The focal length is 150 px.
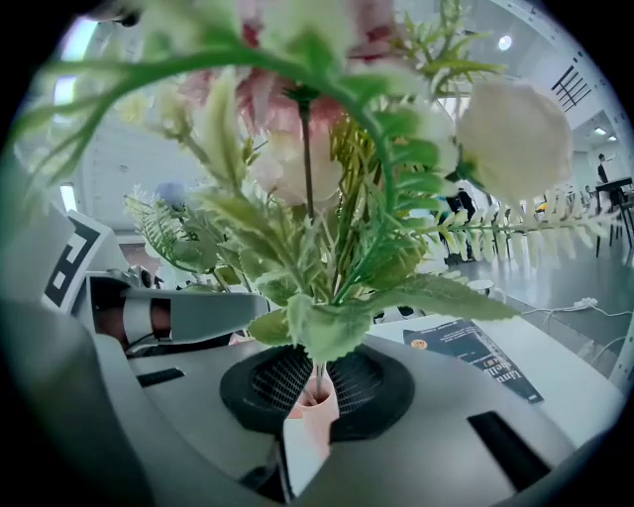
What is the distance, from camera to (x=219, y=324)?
7.7cm
